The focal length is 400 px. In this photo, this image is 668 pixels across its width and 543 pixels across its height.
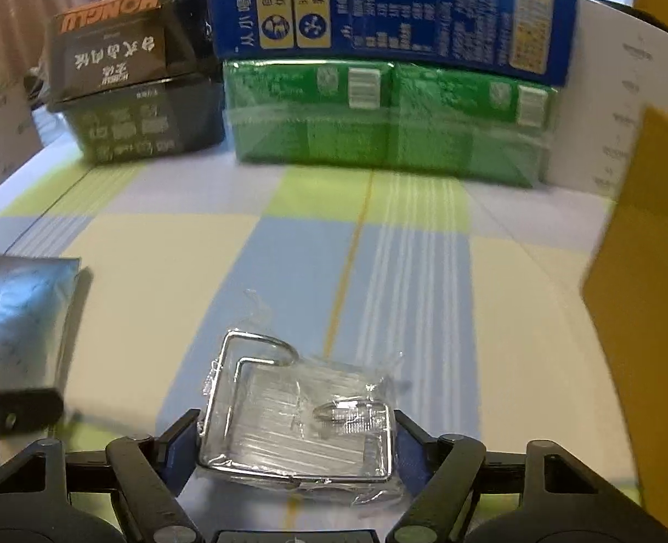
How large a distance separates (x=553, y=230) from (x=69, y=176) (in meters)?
0.461

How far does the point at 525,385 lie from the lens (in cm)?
18.5

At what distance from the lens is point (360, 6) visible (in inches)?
10.21

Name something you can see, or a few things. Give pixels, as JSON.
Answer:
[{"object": "bagged wire rack", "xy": [295, 417]}]

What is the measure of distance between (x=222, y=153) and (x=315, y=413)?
0.304 m

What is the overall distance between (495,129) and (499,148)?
0.017 metres

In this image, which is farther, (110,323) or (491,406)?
(110,323)

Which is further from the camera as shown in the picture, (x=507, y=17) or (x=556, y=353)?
(x=507, y=17)

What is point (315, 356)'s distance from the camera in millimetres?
198

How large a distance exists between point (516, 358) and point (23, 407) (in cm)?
23.6

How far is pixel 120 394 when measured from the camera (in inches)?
7.03

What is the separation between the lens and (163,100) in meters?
0.326

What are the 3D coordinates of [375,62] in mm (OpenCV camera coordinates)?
(35, -160, 285)

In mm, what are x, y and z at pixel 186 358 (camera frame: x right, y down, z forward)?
(-75, 44, 197)

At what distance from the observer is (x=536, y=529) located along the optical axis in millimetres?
52

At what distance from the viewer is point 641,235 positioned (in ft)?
0.546

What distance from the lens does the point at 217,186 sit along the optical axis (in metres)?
0.327

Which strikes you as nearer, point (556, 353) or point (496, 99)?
point (556, 353)
